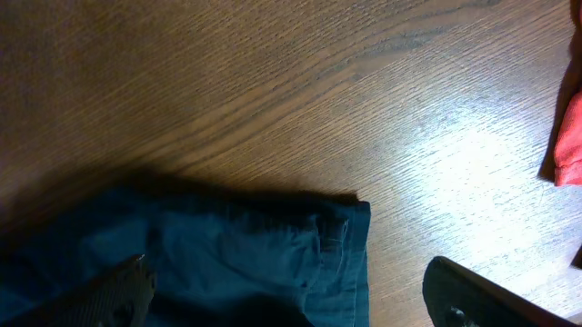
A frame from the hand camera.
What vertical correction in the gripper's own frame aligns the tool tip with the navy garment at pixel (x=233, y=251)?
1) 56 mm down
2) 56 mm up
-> 1
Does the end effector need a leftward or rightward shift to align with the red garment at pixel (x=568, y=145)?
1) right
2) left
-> 1
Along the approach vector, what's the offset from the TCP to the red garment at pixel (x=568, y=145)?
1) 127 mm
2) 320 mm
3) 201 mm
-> 1
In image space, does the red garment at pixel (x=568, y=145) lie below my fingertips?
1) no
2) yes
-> 1
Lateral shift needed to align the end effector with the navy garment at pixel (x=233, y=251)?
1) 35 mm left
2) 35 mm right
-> 1
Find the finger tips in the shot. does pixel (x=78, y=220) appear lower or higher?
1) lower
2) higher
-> 2
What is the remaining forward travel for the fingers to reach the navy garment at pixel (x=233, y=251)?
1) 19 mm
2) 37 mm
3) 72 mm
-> 3
